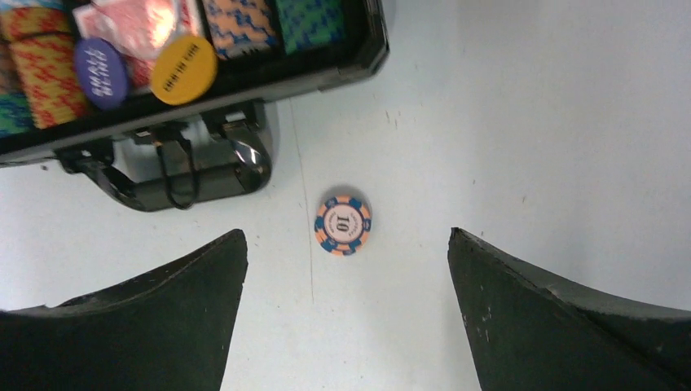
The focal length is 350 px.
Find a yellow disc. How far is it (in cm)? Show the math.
Location: (186, 68)
Edges: (158, 97), (210, 45)
Apparent span = sqrt((210 - 158)^2 + (97 - 45)^2) = 74 px
Physical span ≈ 4.7 cm
Depth = focal length * physical span / apparent span = 350 * 4.7 / 74 = 22.2 cm
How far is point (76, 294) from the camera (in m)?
0.326
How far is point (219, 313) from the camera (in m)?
0.115
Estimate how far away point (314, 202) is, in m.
0.262
